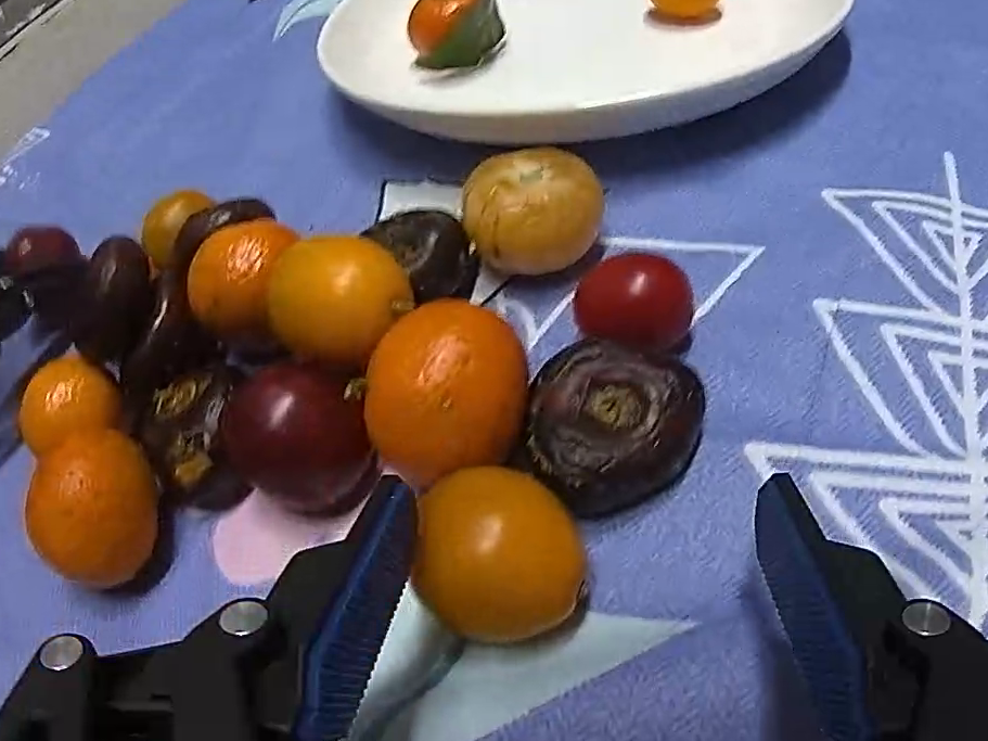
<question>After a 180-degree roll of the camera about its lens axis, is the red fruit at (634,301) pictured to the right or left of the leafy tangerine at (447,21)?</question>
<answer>Left.</answer>
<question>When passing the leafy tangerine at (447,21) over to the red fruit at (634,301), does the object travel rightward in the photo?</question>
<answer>Yes.</answer>
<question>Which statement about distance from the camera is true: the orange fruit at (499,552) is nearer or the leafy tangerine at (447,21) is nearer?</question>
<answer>The orange fruit is nearer.</answer>
